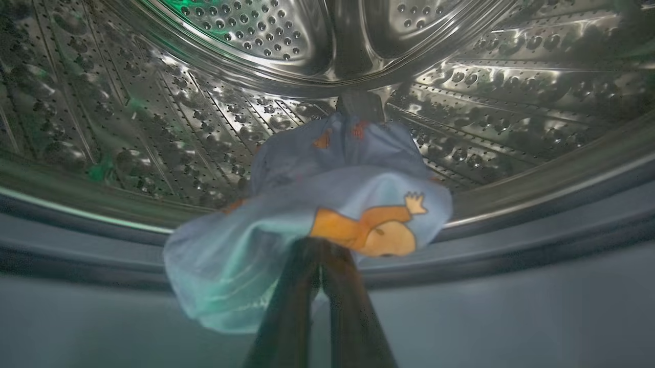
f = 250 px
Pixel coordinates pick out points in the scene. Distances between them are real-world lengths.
point column 52, row 207 / point column 103, row 237 distance:
26 millimeters
camera-to-point column 563, row 106 distance:
193 millimeters
range to point column 52, row 207:
109 millimeters
front-most of point column 164, row 222, point column 103, row 237:
point column 103, row 237
point column 96, row 215 observed depth:
125 millimeters
point column 94, row 288 depth (from camera):
108 millimeters
